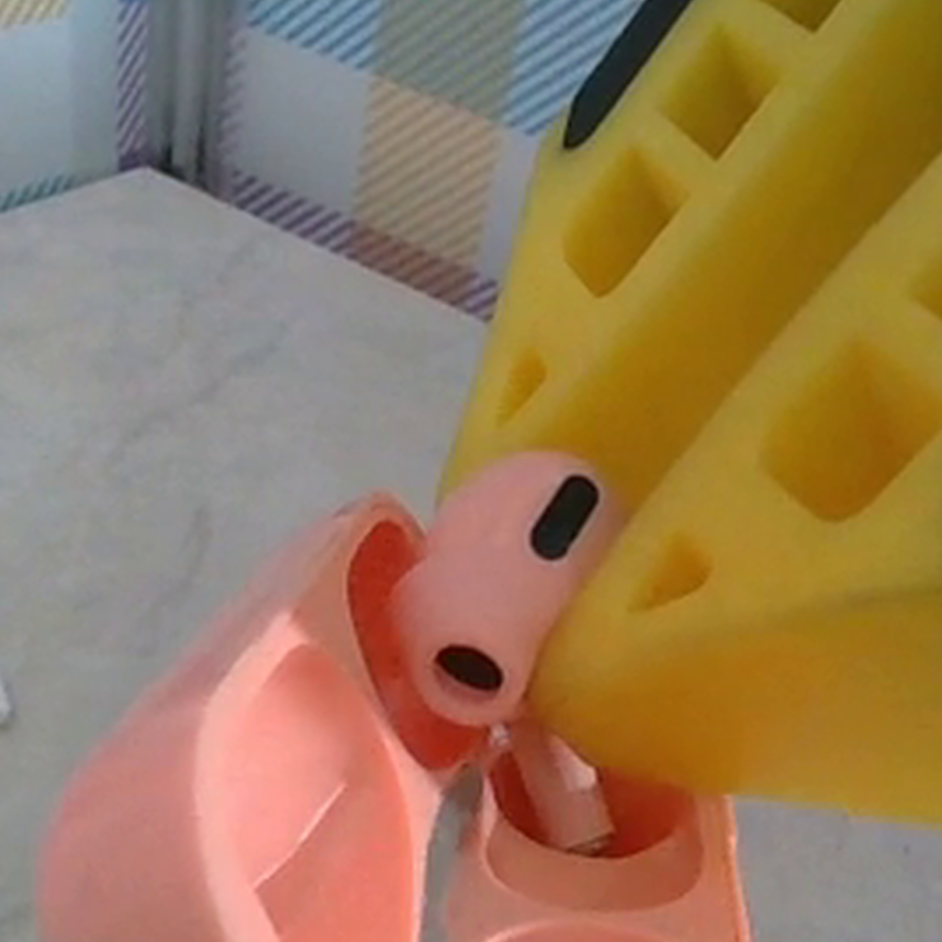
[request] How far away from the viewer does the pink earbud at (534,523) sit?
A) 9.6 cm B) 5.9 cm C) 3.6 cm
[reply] A)
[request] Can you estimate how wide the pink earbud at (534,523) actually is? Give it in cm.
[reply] 1.0 cm
